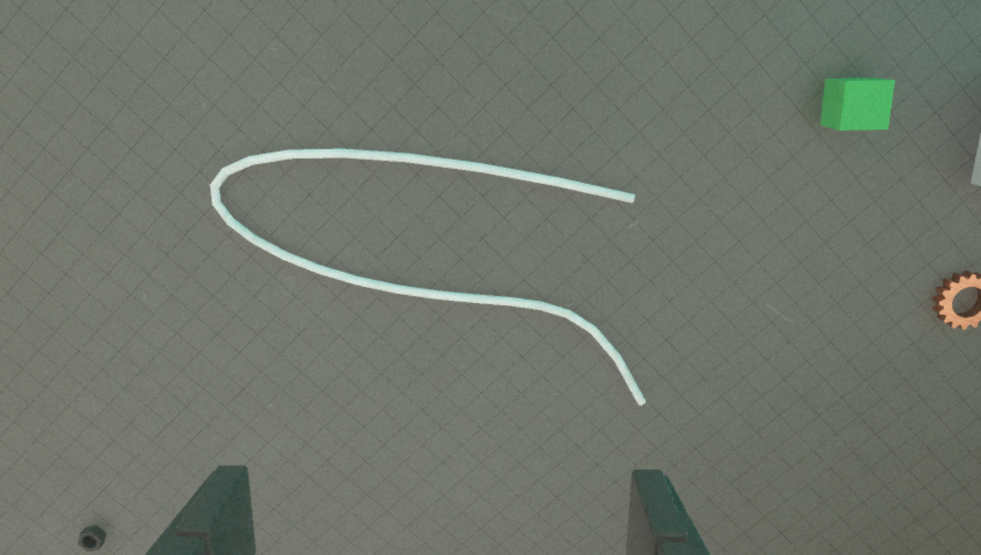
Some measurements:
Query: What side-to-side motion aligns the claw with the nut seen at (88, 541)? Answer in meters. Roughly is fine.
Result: Should be 0.23 m left.
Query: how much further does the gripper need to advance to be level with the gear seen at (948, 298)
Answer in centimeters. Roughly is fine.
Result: Looks like 24 cm.
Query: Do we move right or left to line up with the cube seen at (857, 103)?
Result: For the cube seen at (857, 103), it's right.
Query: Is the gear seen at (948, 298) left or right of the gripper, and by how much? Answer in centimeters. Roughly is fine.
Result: Probably 25 cm right.
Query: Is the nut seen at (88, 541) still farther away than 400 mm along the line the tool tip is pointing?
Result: no
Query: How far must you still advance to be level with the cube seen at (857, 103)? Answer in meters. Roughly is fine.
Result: Approximately 0.23 m.
